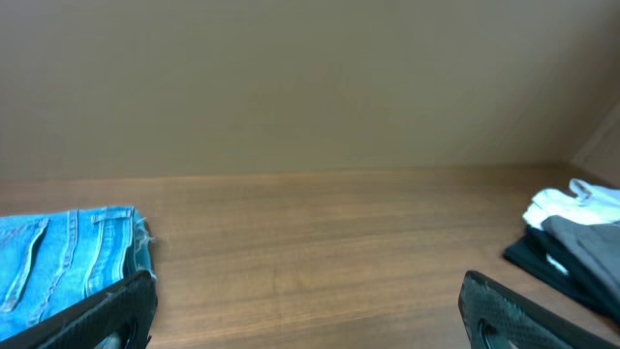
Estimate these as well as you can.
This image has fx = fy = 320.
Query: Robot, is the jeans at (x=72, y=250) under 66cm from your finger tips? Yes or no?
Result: Yes
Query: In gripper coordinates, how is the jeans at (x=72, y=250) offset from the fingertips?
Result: 29.9cm left / 18.4cm down / 23.7cm forward
